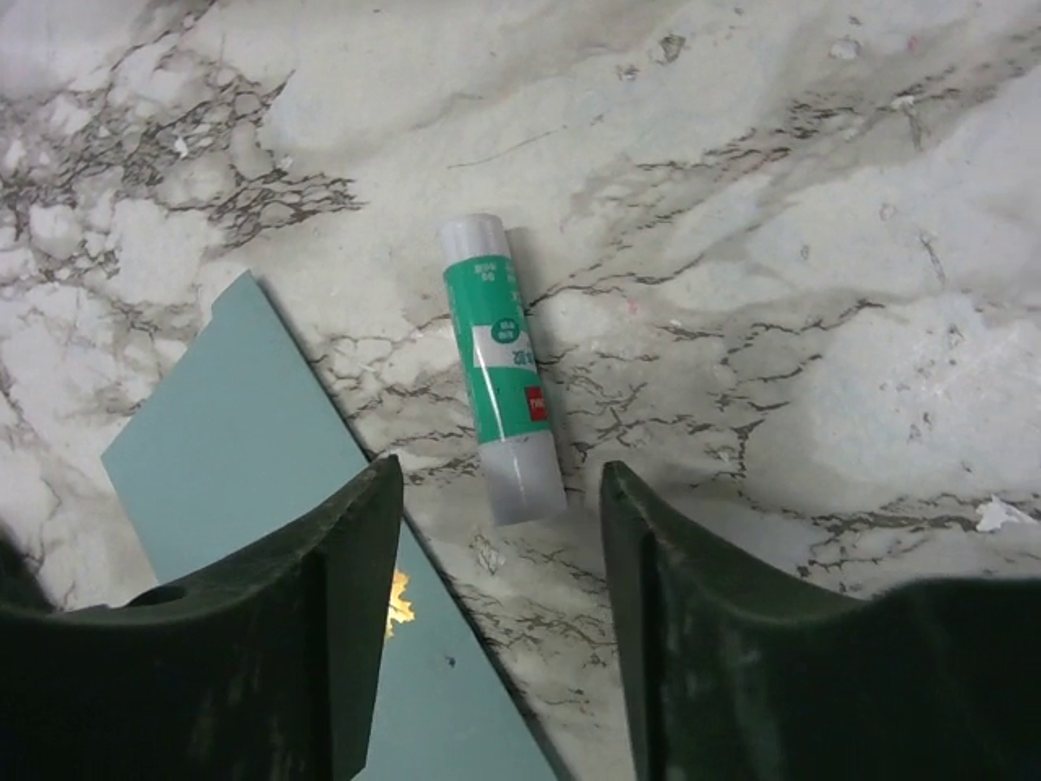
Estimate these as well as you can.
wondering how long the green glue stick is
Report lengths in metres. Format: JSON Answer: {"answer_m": 0.082}
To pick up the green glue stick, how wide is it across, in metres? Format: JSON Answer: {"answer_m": 0.019}
